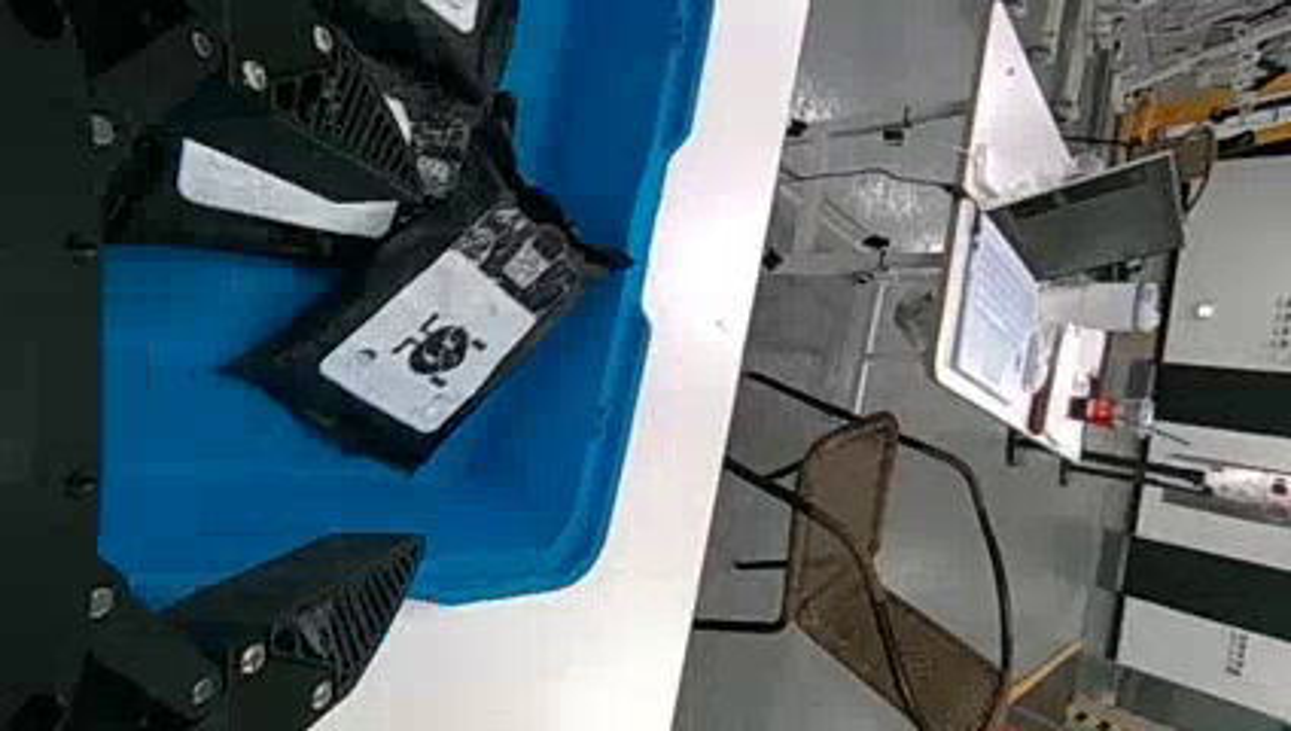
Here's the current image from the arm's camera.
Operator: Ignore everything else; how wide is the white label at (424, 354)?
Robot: 64mm
